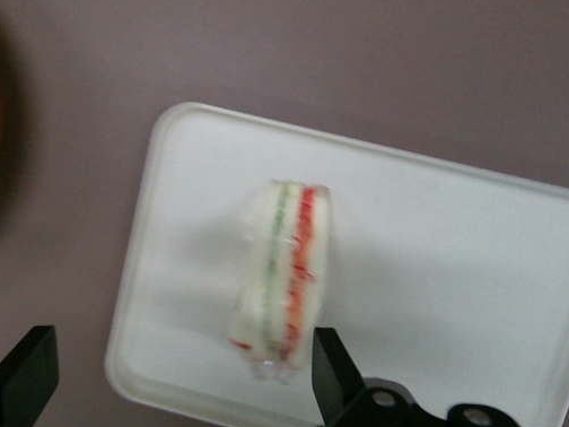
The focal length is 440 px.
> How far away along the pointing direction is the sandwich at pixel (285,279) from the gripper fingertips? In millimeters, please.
174
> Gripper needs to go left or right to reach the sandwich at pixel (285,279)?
right
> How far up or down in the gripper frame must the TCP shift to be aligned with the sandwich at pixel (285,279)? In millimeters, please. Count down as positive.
45
